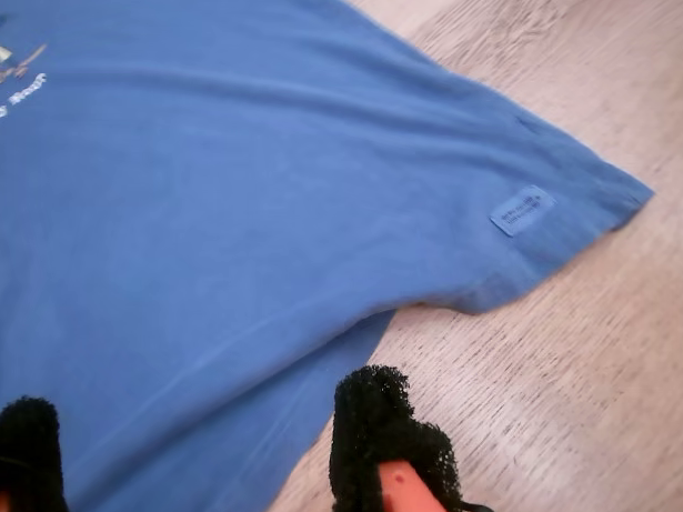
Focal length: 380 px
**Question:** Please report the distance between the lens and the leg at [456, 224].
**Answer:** I can't answer that: there isn't a leg in the photo.

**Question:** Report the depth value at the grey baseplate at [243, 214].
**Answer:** I don't see any grey baseplate in this image.

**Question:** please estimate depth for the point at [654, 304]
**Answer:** Its depth is about 7.9 in.

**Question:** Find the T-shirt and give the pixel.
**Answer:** [212, 160]

